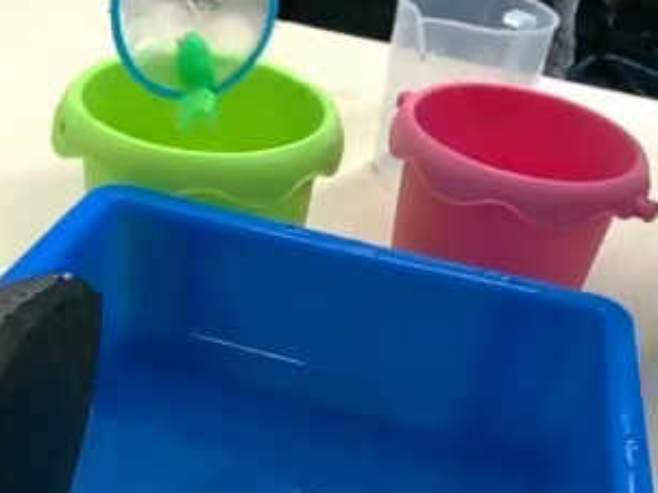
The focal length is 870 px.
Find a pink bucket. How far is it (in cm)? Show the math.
Position in the image: (515, 219)
Endpoints: (393, 153), (656, 211)
Size in pixels = sqrt((656 - 393)^2 + (211 - 153)^2) = 269 px
Physical size: about 11.5 cm
Depth = focal length * physical size / size in pixels = 870 * 11.5 / 269 = 37.2 cm
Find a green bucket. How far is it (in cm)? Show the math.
Position in the image: (253, 160)
Endpoints: (59, 106), (340, 154)
Size in pixels = sqrt((340 - 59)^2 + (154 - 106)^2) = 285 px
Physical size: about 11.4 cm
Depth = focal length * physical size / size in pixels = 870 * 11.4 / 285 = 34.8 cm
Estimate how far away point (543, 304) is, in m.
0.290
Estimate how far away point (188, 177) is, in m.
0.325
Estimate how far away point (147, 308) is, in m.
0.328
